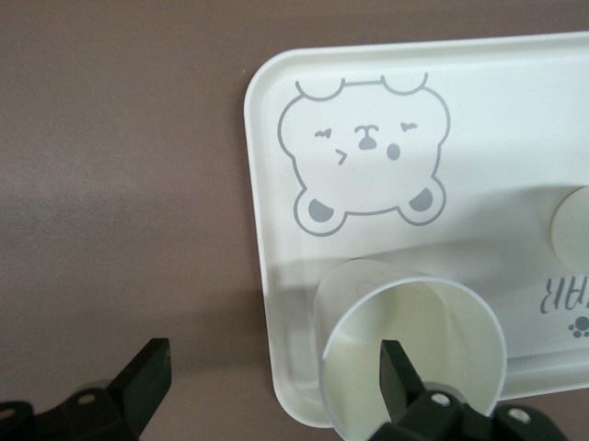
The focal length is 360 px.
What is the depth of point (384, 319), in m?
0.222
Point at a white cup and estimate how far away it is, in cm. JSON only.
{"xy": [465, 342], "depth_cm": 17.5}
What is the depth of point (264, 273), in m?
0.205
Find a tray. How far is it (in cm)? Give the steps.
Pixel: (430, 156)
Opposite edges: (258, 241), (550, 223)
Size in the image = √((550 - 258)² + (241 - 223)²) = 293 px
Physical size ≈ 18.6 cm
Depth = focal length × physical size / size in the image = 360 × 18.6 / 293 = 22.9 cm
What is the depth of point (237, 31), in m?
0.200
